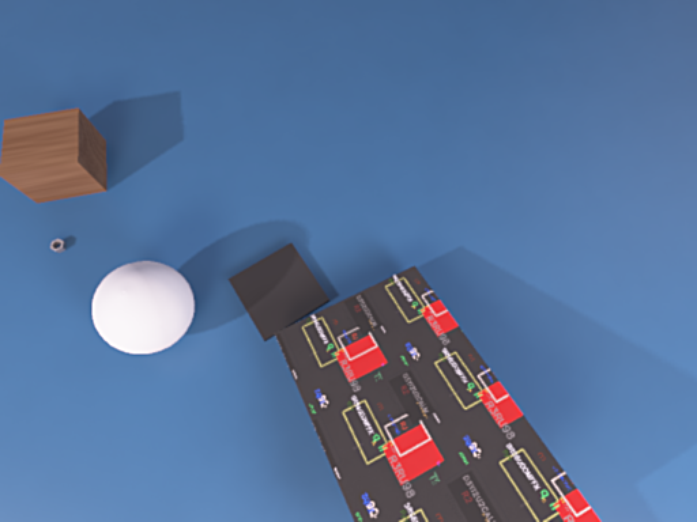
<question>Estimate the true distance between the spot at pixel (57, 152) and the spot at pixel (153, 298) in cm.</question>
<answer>16.1 cm</answer>
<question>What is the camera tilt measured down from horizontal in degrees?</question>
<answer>69 degrees</answer>
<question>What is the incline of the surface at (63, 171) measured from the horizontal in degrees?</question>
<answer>88 degrees</answer>
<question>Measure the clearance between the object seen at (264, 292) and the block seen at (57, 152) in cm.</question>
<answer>14.2 cm</answer>
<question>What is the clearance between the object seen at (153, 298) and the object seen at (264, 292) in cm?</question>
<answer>3.1 cm</answer>
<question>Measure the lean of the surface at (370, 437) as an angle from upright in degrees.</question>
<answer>75 degrees</answer>
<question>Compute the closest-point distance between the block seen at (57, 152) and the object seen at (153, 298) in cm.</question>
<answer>9.9 cm</answer>
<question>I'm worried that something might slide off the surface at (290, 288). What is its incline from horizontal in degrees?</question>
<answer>0 degrees</answer>
